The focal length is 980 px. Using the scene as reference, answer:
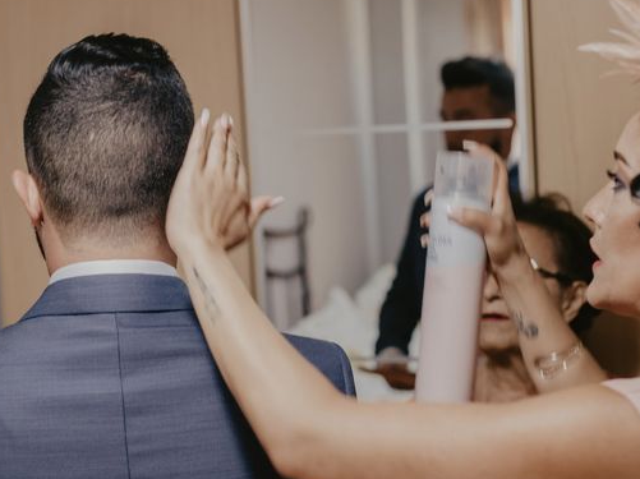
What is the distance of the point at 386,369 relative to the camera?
162 centimetres

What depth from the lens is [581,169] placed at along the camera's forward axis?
1.50 meters

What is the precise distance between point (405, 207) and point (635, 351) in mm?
421

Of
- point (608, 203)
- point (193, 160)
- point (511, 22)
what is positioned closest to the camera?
point (193, 160)

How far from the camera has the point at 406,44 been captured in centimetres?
155

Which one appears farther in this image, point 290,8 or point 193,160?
point 290,8

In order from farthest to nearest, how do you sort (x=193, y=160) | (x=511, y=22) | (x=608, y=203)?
(x=511, y=22)
(x=608, y=203)
(x=193, y=160)

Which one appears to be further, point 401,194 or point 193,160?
point 401,194

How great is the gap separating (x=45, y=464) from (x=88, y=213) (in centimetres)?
24

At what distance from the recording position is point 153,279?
3.12 ft

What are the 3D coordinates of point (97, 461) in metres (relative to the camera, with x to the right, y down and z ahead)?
(-0.20, 0.20, 0.90)

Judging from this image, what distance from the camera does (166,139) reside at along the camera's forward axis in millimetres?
976

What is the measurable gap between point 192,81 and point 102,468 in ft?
2.95

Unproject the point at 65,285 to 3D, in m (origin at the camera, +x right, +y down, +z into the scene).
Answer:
(-0.24, 0.04, 0.94)

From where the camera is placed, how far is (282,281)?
166 centimetres

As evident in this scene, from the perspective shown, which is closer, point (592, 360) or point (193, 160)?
point (193, 160)

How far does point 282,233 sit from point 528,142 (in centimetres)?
44

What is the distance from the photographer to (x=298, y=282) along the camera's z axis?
1.66 m

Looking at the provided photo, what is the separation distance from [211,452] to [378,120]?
2.59 ft

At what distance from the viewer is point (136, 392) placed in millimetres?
911

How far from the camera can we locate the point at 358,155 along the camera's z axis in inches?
63.1

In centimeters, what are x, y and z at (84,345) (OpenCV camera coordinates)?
(-22, 10, 91)

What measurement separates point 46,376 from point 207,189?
0.23 m
